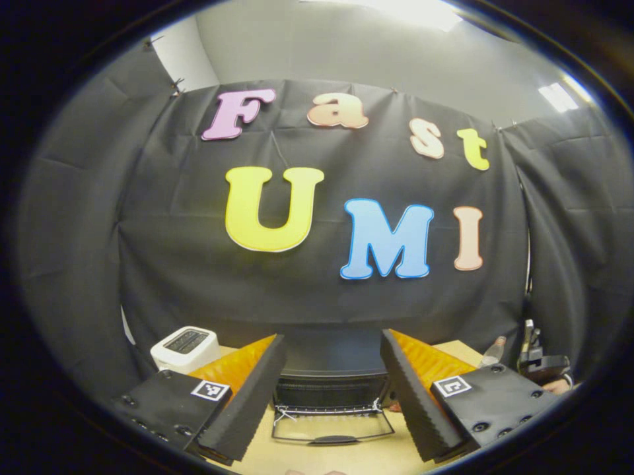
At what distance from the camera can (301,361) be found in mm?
402

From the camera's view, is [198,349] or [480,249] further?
[480,249]

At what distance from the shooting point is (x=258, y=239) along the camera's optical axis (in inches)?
27.54

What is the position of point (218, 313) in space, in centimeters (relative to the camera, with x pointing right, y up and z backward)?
(-37.1, -31.8, -68.5)

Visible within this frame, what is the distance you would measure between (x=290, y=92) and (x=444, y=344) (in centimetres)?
142.2

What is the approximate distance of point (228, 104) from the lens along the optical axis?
684 millimetres

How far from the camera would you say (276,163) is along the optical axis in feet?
2.318

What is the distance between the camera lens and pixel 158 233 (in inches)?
26.03

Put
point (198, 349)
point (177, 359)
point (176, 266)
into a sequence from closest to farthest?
point (177, 359)
point (198, 349)
point (176, 266)

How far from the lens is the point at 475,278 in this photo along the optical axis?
76.2 cm

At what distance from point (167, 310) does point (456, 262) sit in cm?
124.2

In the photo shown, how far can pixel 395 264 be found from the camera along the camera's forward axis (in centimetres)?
75.3

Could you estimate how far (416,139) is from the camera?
74.2 cm

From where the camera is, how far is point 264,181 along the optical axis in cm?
69.5

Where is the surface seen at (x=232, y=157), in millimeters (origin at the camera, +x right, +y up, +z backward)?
(-316, 336, -685)

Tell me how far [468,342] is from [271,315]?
3.283 feet

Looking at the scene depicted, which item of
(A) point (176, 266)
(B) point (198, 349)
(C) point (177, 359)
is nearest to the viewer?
(C) point (177, 359)

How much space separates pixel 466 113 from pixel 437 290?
110.8 cm

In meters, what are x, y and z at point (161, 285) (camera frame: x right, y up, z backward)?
(-0.630, -0.212, -0.661)

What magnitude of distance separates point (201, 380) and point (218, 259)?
689 mm

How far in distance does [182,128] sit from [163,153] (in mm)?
149

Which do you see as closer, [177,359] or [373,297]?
[177,359]

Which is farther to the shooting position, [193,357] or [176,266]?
[176,266]
